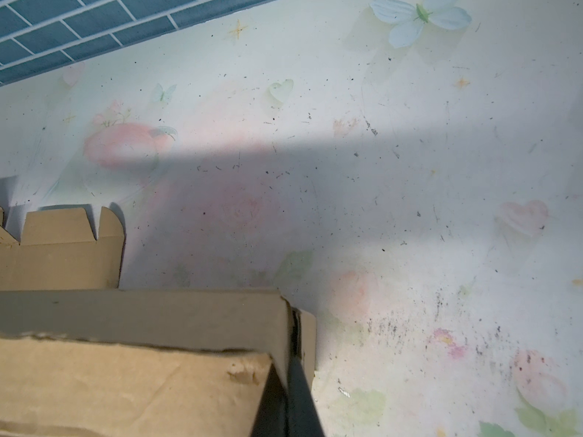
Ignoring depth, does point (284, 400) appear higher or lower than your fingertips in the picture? lower
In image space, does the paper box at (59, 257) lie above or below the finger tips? above
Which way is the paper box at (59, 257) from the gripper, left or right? left
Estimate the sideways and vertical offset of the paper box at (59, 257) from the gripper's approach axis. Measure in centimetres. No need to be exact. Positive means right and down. -33, 11
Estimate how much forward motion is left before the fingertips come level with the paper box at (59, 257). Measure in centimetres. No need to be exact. 25
